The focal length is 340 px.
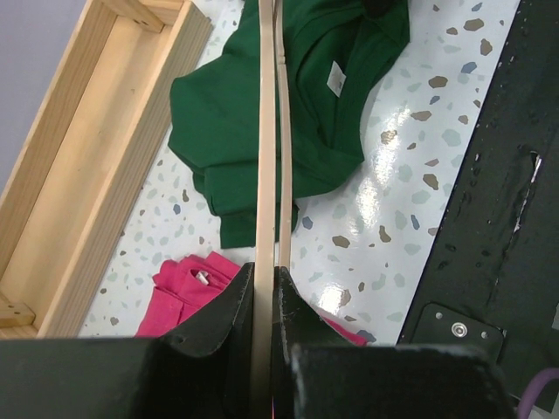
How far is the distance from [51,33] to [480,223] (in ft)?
2.591

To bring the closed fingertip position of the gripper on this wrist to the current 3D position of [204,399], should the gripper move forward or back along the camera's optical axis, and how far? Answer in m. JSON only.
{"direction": "back", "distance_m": 0.100}

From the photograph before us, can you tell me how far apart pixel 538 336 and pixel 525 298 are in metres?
0.033

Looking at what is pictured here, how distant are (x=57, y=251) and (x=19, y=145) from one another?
255 mm

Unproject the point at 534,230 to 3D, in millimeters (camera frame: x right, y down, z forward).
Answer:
(230, 17, 309)

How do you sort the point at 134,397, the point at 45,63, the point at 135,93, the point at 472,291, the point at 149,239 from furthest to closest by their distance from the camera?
the point at 45,63, the point at 135,93, the point at 149,239, the point at 472,291, the point at 134,397

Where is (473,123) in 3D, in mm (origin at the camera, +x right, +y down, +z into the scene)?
(194, -92, 348)

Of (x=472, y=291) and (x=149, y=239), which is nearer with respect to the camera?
(x=472, y=291)

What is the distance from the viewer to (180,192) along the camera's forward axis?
48.4 centimetres

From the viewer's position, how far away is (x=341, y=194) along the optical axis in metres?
0.391

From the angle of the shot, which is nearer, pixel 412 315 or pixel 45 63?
pixel 412 315

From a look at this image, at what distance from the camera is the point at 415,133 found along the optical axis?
1.213ft

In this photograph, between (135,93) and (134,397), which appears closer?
(134,397)

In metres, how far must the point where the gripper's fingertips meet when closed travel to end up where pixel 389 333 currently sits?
0.249

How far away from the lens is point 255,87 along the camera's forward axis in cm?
35.8

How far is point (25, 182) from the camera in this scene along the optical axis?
580 mm

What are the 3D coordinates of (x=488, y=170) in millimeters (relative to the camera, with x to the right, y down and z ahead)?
(201, -41, 334)

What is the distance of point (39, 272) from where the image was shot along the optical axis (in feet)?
1.865

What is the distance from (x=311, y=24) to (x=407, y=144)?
0.570 feet

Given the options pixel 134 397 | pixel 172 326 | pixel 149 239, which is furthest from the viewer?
pixel 149 239

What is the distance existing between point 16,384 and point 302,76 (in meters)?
0.374

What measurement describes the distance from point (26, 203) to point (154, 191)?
0.905 feet

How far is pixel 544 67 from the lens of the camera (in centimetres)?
32.9

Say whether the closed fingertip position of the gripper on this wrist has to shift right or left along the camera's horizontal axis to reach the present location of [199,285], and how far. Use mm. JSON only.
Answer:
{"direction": "left", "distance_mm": 91}

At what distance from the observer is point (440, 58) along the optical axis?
373mm

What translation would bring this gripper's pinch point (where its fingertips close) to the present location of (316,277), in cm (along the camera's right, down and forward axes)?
(4.4, 4.9, 23.8)

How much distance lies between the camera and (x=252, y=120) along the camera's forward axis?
0.338m
